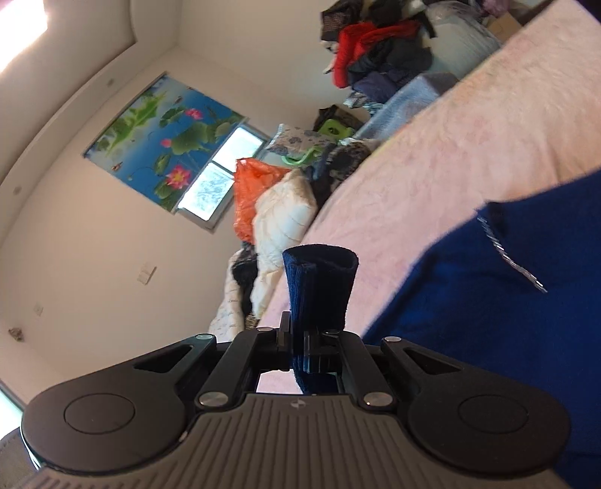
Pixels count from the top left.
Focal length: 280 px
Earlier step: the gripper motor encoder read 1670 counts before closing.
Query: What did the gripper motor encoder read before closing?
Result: It read 1670 counts before closing.
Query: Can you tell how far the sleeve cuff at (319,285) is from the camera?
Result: 10 cm.
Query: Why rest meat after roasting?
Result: Resting lets the juices settle so that less runs out when the meat is cut.
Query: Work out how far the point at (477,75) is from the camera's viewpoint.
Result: 37 cm.
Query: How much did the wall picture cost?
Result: Can't tell from the photo.
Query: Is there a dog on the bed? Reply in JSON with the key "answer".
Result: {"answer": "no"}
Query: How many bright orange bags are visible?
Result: Just one.
